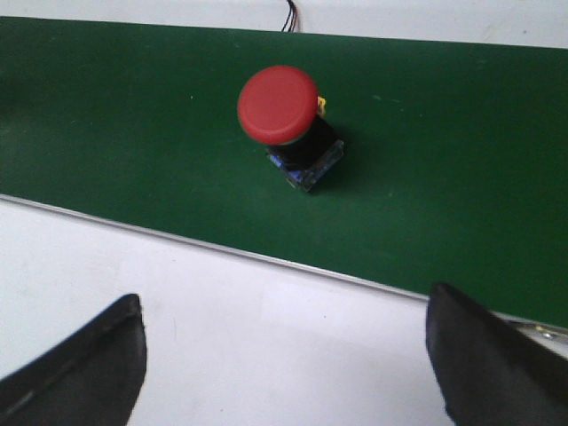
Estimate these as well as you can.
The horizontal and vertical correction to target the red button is 0.3cm left and 4.5cm up.
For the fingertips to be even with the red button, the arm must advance 8.2cm.
